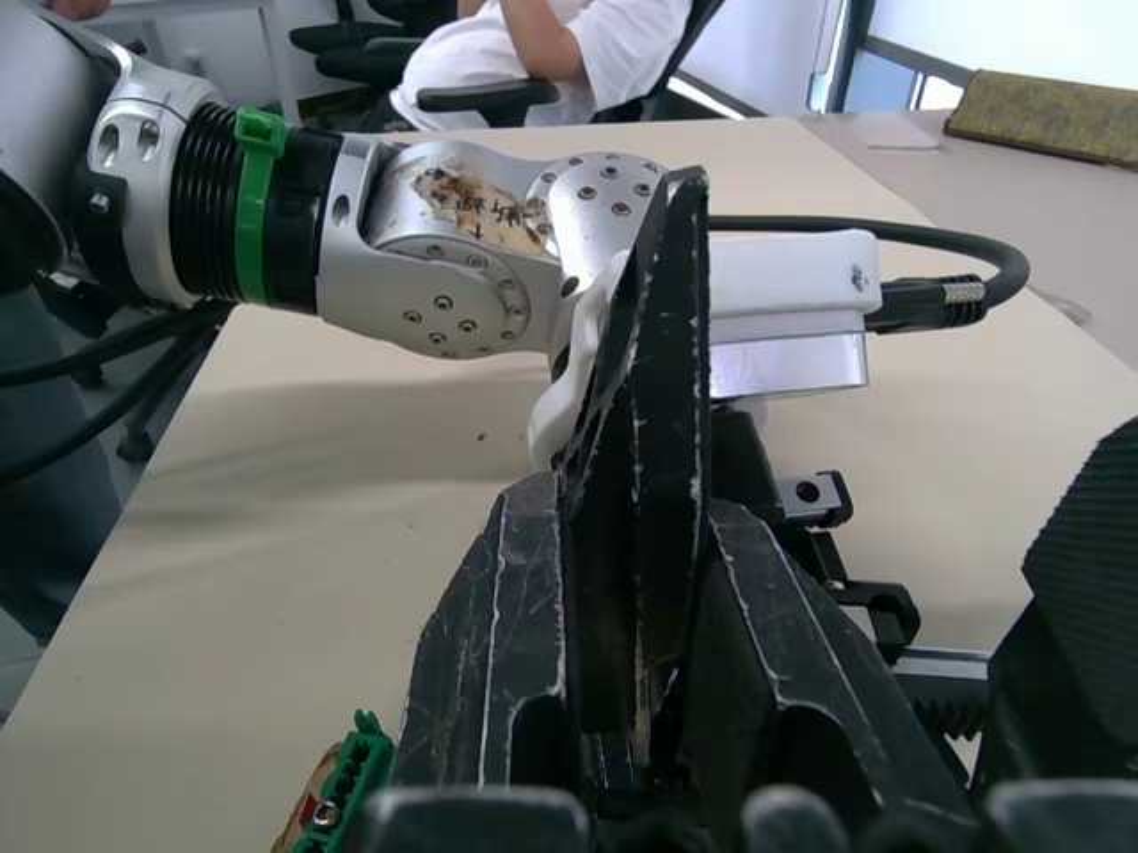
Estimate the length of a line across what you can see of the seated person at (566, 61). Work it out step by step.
Physical size ≈ 45.0 cm
Edge pixels: (408, 65), (667, 59)
Apparent size = sqrt((667 - 408)^2 + (65 - 59)^2) = 259 px
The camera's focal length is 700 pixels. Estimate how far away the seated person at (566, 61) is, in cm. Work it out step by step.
Distance from the camera = focal length * physical size / apparent size = 700 * 45.0 / 259 = 121.6 cm
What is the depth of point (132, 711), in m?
0.17
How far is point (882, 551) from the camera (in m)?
0.22
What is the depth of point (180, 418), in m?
0.27
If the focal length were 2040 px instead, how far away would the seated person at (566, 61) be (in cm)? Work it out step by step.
Distance from the camera = focal length * physical size / apparent size = 2040 * 45.0 / 259 = 354.4 cm
